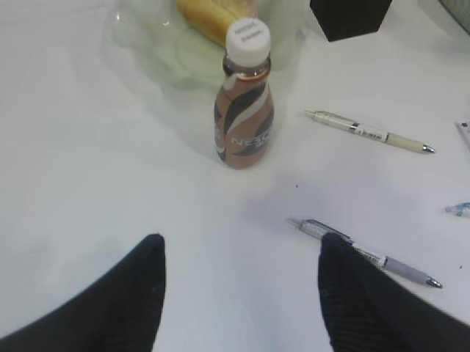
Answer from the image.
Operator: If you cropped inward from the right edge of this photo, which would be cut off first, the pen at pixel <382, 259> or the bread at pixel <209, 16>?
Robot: the pen
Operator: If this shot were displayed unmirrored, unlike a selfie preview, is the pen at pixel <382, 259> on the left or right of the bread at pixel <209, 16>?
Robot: right
